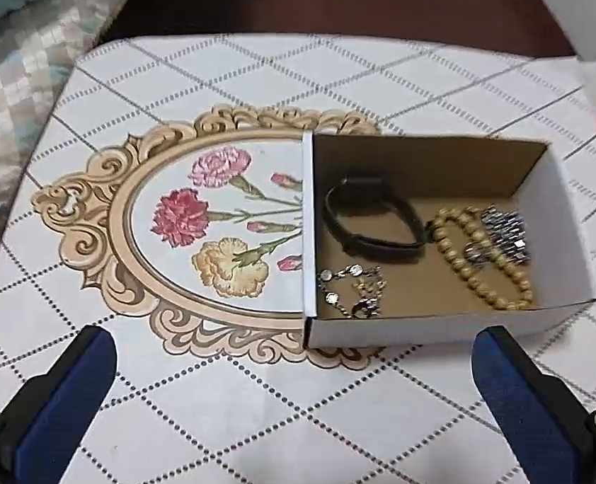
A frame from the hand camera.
What depth does the camera see the white table @ (288, 465) at? Use a full sentence. The distance from the camera to the white table @ (288, 465) comes out to 24.1cm.
What depth does the camera see the open cardboard box @ (564, 210) at? Use a full sentence. The distance from the camera to the open cardboard box @ (564, 210) comes out to 25.0cm.
What depth does the camera see the floral medallion @ (182, 231) at? Use a full sentence. The distance from the camera to the floral medallion @ (182, 231) comes out to 30.8cm.
What depth does the camera see point (335, 381) at? Use a full sentence. The distance from the camera to point (335, 381) comes out to 26.5cm.
What depth does the camera see the black wristband @ (369, 210) at? Use a full sentence. The distance from the camera to the black wristband @ (369, 210) comes out to 31.4cm.
